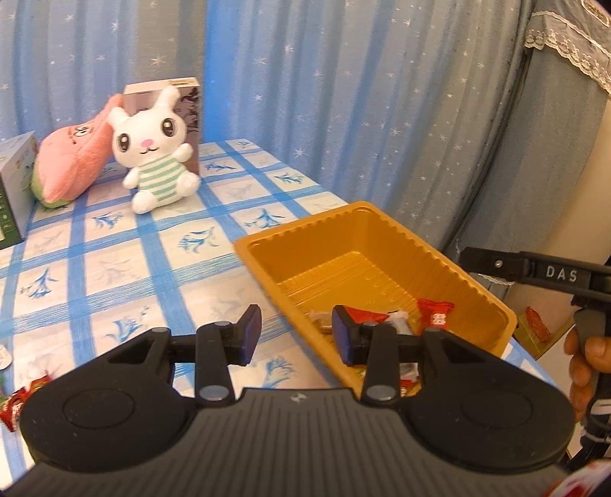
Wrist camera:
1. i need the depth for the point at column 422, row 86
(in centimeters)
79.3cm
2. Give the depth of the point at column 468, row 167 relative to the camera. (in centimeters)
102.3cm
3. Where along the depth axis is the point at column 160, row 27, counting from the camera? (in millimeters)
426mm
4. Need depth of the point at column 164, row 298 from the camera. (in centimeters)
29.3cm
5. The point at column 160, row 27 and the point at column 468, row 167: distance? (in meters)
1.179m
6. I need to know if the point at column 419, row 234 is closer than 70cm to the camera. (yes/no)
No
